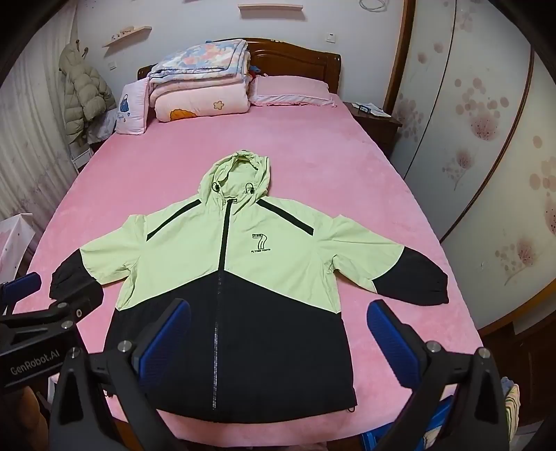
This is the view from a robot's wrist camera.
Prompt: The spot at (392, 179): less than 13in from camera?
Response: No.

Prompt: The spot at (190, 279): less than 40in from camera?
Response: Yes.

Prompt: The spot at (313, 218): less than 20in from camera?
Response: No.

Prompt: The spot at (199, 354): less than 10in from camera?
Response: No.

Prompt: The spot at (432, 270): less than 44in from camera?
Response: Yes.

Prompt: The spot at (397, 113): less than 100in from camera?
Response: Yes.

